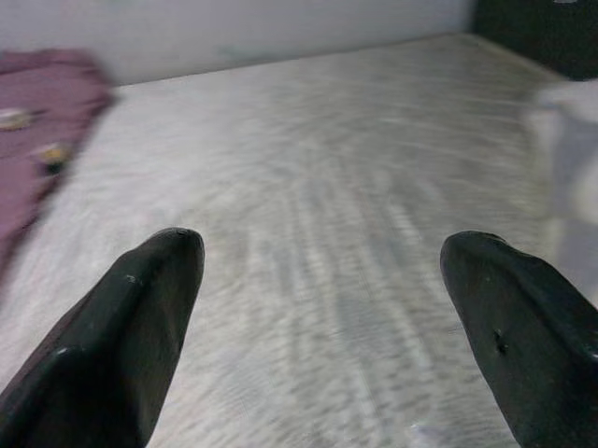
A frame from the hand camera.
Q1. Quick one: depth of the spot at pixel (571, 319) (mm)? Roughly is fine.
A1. 61 millimetres.

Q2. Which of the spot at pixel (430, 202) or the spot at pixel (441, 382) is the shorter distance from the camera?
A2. The spot at pixel (441, 382).

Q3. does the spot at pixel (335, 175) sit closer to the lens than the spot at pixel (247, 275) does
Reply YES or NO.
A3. NO

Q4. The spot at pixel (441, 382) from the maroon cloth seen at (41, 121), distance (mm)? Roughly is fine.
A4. 1136 millimetres or so.

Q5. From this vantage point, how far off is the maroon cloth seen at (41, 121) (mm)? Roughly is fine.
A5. Looks like 1014 millimetres.

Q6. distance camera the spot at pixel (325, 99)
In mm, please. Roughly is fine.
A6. Roughly 1005 millimetres.

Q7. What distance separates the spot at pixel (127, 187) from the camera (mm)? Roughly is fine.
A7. Approximately 784 millimetres.

